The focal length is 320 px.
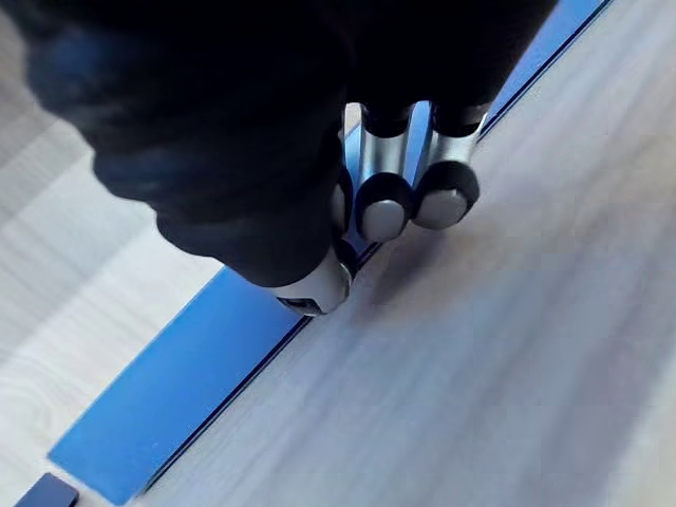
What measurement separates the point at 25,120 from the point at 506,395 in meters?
0.419

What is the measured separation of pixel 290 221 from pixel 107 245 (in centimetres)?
31.9

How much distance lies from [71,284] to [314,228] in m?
0.337

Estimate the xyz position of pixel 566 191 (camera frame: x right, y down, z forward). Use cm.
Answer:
(6.8, -2.1, 8.9)

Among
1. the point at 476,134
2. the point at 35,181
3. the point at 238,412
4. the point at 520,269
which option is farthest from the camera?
the point at 35,181

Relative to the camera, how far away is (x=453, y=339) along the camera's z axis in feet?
0.263

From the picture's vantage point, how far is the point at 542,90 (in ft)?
0.507

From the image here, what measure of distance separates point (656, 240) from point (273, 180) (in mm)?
77

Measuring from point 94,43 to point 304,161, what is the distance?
0.114ft

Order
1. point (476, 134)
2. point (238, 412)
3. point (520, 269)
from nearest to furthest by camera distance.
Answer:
1. point (520, 269)
2. point (476, 134)
3. point (238, 412)

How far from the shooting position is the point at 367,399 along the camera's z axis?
88 millimetres

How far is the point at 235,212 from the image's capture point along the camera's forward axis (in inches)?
2.54

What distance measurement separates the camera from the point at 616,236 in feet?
0.224

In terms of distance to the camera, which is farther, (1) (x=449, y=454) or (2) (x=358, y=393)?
(2) (x=358, y=393)

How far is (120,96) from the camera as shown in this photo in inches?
1.73

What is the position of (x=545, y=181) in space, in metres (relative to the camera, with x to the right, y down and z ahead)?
(0.069, -0.027, 0.101)

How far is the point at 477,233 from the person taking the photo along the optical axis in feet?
0.343

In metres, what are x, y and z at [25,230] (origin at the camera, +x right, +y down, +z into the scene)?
(-0.285, -0.033, 0.293)

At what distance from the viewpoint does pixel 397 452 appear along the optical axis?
6.9 centimetres

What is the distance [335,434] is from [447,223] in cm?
7.9

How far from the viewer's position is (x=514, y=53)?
70mm

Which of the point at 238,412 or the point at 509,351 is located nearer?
the point at 509,351

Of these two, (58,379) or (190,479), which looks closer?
(190,479)
